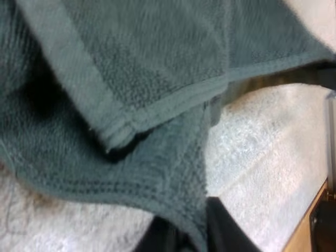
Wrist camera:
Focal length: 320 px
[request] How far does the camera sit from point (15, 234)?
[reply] 0.128 m
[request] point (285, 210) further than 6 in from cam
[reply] yes
